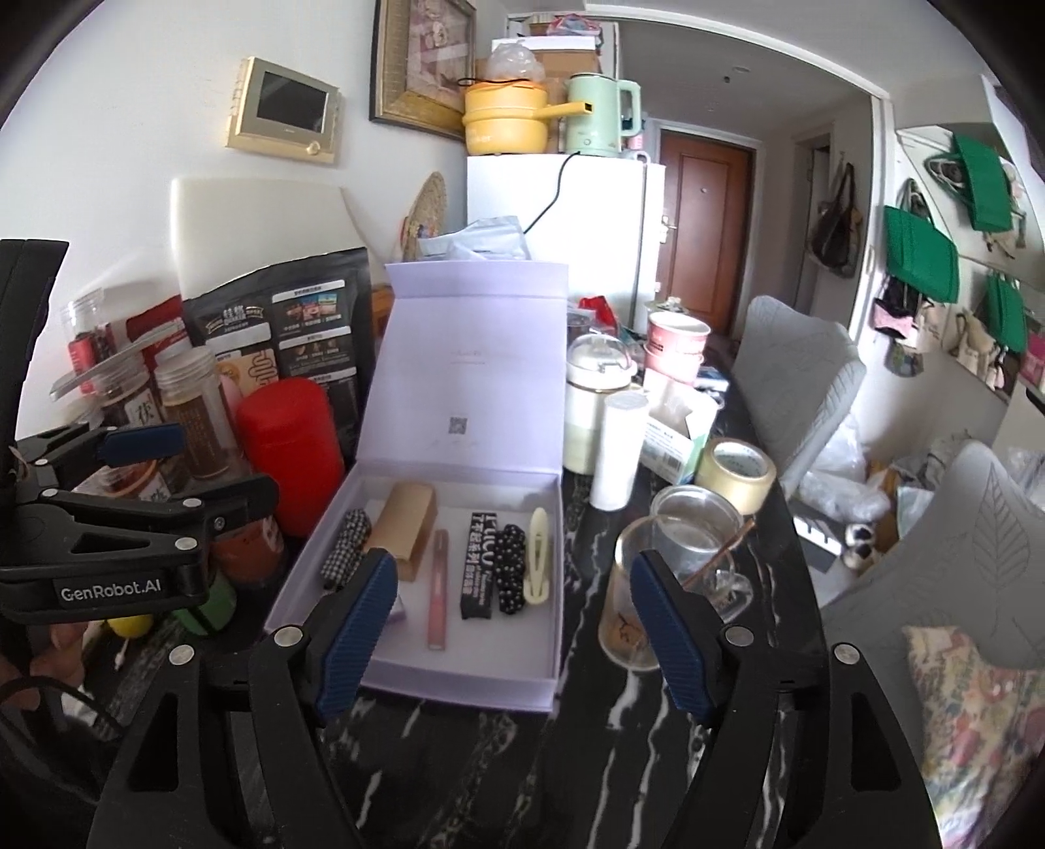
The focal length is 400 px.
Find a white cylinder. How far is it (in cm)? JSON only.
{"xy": [626, 414], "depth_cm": 38.0}
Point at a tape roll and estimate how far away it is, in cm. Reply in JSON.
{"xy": [749, 484], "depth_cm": 41.2}
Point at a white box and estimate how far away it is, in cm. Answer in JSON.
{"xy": [473, 349], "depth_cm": 45.2}
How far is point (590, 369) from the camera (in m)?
0.42
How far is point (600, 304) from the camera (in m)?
0.79
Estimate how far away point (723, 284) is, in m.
3.23
